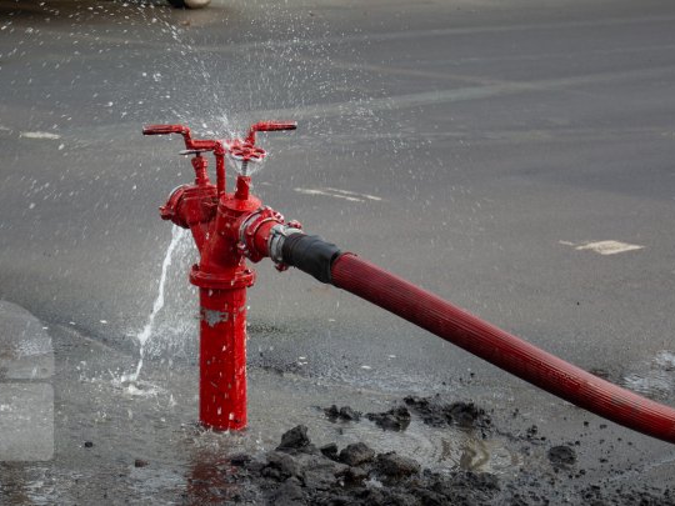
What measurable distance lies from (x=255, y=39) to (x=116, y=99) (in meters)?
3.98

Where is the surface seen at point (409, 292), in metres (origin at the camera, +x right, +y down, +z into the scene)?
(0.20, 0.11, 3.93)

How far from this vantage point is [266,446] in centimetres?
465

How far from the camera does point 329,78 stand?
41.8 ft

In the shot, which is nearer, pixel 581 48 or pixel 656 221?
pixel 656 221

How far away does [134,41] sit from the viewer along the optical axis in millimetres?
14433

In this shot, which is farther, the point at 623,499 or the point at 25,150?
the point at 25,150

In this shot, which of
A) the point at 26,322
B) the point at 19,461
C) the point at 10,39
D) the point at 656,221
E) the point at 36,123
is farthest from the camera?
the point at 10,39

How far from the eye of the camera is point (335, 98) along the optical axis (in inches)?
465

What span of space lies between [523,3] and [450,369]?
50.2ft

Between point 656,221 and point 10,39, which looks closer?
point 656,221

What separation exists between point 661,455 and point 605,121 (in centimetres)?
702

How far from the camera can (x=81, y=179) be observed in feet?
28.3

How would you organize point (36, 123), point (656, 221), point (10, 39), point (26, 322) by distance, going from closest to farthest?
point (26, 322) → point (656, 221) → point (36, 123) → point (10, 39)

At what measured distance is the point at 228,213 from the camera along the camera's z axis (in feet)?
14.4

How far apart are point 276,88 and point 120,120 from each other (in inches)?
83.7

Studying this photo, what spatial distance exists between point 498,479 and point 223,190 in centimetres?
131

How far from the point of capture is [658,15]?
64.8 feet

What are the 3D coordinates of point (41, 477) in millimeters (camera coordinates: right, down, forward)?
(-929, 707, 4301)

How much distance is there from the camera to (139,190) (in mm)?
8471

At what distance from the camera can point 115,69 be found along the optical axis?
12607mm

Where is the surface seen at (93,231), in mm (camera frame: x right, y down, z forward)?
(-1344, -117, 7538)

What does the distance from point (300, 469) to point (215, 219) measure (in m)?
0.86
